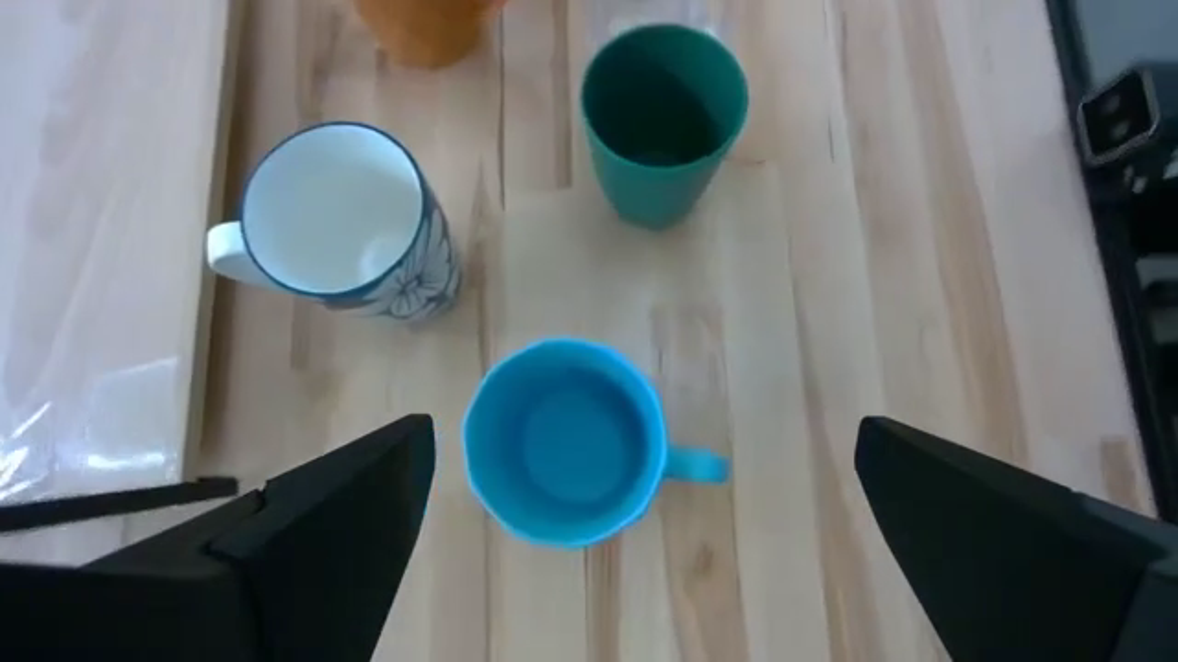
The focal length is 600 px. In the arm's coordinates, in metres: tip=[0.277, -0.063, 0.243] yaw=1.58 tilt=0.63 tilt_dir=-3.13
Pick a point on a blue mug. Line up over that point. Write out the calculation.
Blue mug: pixel (562, 442)
Where the gripper would land: (616, 485)
Offset right in the image ≈ -0.030 m
Offset up in the image ≈ 0.024 m
Image right, in the arm's axes = (cos(yaw), sin(yaw)) = (cos(1.58), sin(1.58)) = (-0.009, 1.000)
Image up, in the arm's axes = (-sin(yaw), cos(yaw)) = (-1.000, -0.009)
Move = offset right × image right + offset up × image up = -0.030 × (-0.009, 1.000) + 0.024 × (-1.000, -0.009) = (-0.024, -0.030) m
New position = tip + move = (0.277, -0.063) + (-0.024, -0.030) = (0.253, -0.093) m
Distance to move = √((-0.024)² + (-0.030)²) = 0.038 m
Lined up before moving (within 0.02 m)? 0.038 ≥ 0.02, so no
